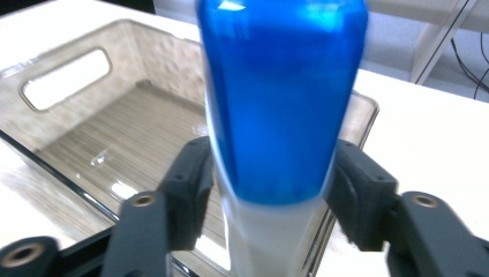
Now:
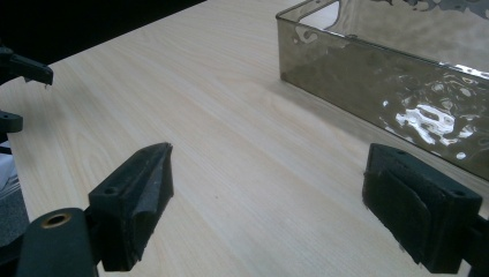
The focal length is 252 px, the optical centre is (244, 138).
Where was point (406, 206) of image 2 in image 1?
on the gripper
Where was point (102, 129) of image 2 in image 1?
out of view
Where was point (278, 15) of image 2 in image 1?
out of view
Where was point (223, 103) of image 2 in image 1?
out of view
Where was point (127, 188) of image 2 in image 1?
on the gripper
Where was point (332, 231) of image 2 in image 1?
out of view
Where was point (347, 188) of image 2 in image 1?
out of view
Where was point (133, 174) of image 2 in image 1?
on the gripper
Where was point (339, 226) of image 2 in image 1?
out of view
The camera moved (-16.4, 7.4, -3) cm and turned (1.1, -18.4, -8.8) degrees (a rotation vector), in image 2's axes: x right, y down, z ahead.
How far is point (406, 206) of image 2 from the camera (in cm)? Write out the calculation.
Match in image 1: it moves with the camera, so can't triangulate
Estimated depth ≈ 7.5 cm
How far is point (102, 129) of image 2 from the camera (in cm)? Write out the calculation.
Match in image 1: out of view, so can't triangulate
Estimated depth ≈ 29.2 cm
